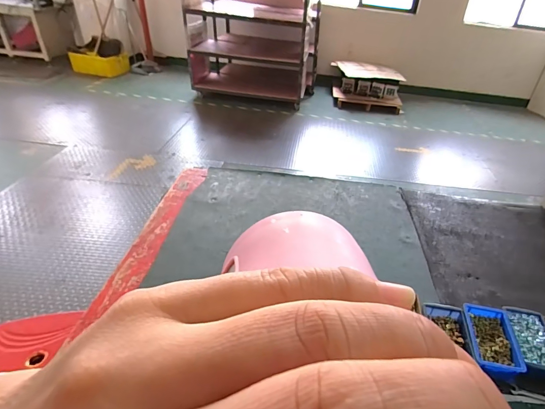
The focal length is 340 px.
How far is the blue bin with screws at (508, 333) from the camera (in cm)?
75.2
